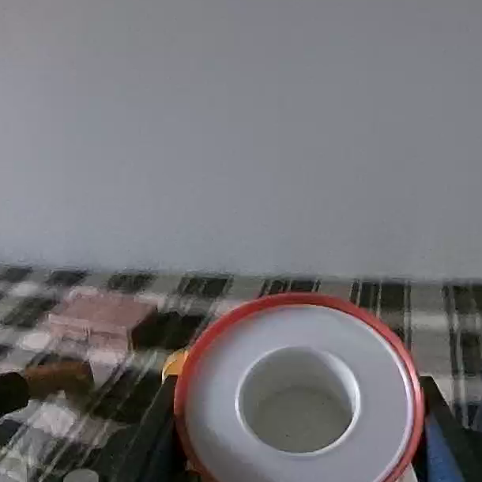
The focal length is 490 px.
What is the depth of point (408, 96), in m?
0.32
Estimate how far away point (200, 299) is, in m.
0.37
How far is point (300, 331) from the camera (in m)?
0.11
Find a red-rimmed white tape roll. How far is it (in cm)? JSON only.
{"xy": [297, 403], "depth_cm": 10.8}
